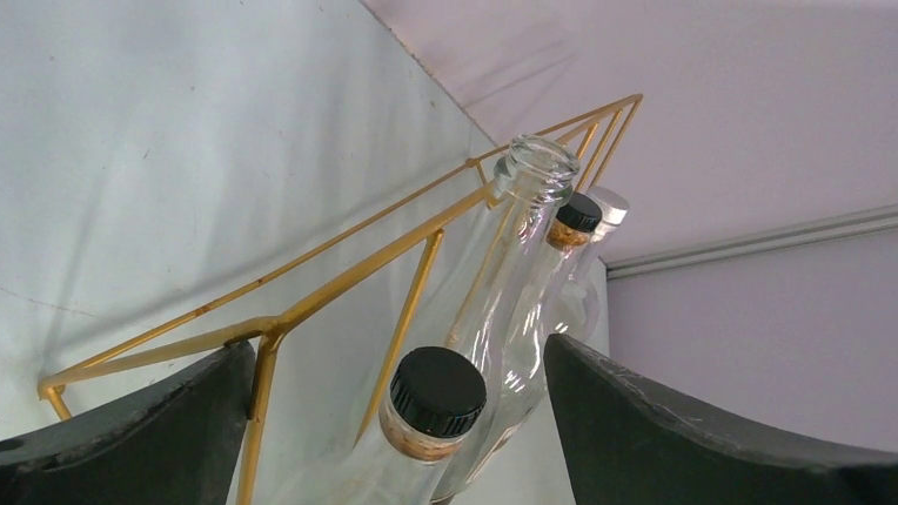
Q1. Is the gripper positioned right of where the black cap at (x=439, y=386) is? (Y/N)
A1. N

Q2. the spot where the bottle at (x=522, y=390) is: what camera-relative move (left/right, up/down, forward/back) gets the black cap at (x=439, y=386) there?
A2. 3 in right, 2 in down, 8 in forward

